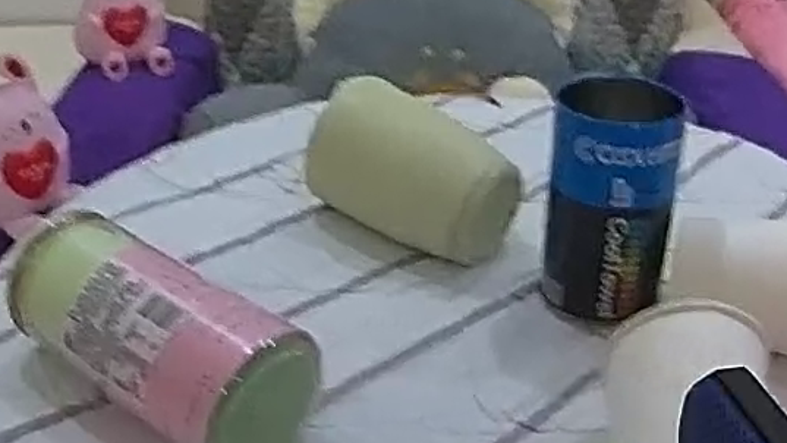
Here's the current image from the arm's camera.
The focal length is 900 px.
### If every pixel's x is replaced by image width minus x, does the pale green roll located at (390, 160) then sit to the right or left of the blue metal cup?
Right

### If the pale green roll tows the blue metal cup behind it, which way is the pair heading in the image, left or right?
Left

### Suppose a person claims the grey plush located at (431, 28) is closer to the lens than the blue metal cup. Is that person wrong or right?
Wrong

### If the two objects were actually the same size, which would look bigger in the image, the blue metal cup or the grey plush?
The blue metal cup

